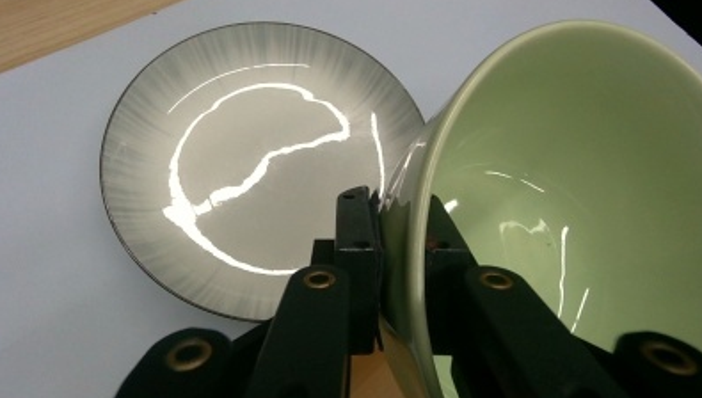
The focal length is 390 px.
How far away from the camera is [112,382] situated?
0.612 ft

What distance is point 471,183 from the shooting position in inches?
6.56

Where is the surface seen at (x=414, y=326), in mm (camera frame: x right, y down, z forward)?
(12, 24, 72)

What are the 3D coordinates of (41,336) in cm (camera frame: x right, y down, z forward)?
(-15.3, 6.8, 18.7)

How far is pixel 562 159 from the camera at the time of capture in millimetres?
163

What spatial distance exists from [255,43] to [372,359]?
204mm

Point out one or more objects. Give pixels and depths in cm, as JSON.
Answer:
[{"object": "tilted green bowl", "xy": [583, 208], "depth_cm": 16.8}, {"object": "grey plate", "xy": [255, 166], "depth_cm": 23.4}]

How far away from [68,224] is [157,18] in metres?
0.15

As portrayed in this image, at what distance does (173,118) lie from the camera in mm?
228

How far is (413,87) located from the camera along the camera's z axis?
0.929ft

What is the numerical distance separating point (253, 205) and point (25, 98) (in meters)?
0.15

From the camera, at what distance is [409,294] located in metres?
0.07

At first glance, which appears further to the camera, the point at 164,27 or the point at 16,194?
the point at 164,27

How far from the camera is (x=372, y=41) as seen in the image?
292mm

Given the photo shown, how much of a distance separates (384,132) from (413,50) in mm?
88

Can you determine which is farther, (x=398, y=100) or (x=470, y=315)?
(x=398, y=100)

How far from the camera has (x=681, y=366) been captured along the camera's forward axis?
0.06 m

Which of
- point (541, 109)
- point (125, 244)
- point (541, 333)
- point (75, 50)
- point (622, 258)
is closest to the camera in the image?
point (541, 333)
